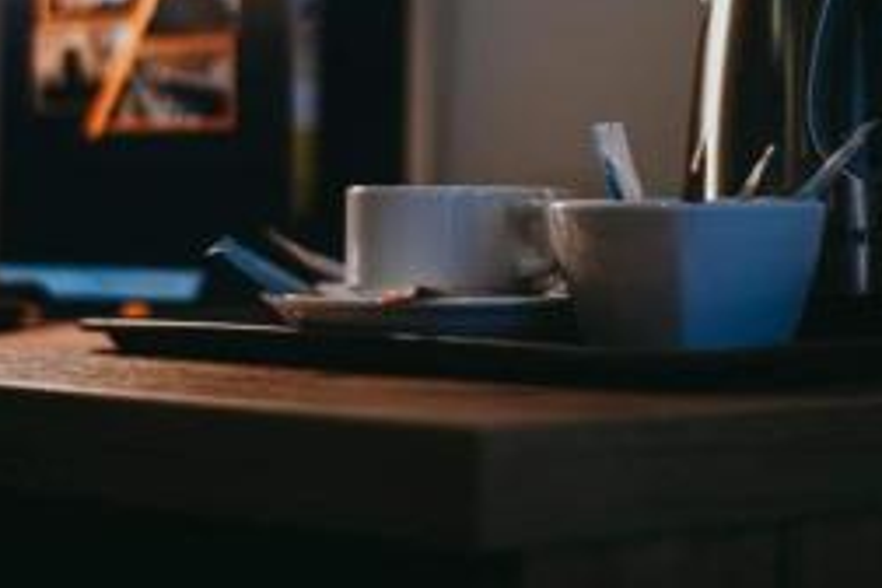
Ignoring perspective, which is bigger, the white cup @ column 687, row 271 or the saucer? The saucer.
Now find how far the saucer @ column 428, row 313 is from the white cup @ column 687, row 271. roughly 12.3 cm
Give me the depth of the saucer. I'd say 124.0 cm.
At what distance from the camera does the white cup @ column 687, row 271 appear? Close to 115.9 cm.
